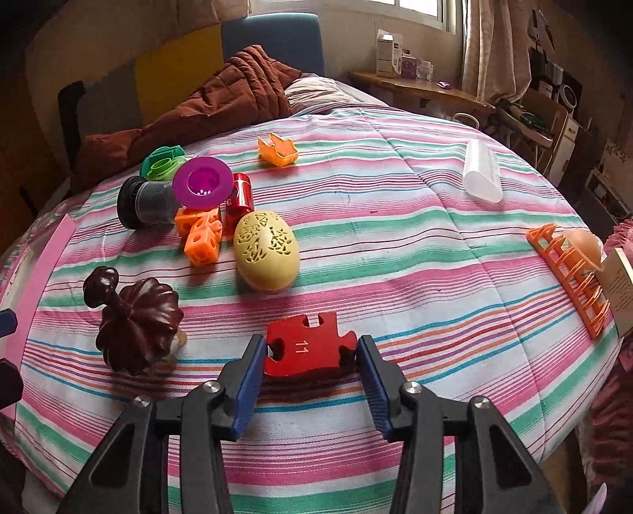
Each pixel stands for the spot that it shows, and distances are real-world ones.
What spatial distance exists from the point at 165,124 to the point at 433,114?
915 millimetres

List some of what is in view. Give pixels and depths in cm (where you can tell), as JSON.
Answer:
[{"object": "black-and-grey jar", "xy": [144, 202], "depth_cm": 18.6}, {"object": "book", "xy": [621, 285]}, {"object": "orange rack", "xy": [570, 273]}, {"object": "red can", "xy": [239, 194], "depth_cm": 19.6}, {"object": "purple funnel", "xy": [202, 182], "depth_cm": 19.6}, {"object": "clear tube", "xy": [481, 172]}]

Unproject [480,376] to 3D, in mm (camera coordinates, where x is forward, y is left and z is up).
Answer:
(108, -99, -59)

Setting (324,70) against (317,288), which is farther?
(324,70)

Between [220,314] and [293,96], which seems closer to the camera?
[220,314]

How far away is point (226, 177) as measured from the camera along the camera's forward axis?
0.202 m

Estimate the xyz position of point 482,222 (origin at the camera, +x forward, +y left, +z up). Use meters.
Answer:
(0.194, -0.172, 0.054)

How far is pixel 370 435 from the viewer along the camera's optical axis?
0.097 meters

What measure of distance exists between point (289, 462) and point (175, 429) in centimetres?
5.9

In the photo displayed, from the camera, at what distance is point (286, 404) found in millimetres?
110

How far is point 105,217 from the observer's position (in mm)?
243

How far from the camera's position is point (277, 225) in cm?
16.4

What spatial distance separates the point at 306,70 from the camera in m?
0.680

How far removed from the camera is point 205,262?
0.563ft

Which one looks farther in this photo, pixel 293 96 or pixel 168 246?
pixel 293 96

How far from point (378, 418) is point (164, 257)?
7.92 inches

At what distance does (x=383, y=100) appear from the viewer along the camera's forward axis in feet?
2.353

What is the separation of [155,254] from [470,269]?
26.6cm
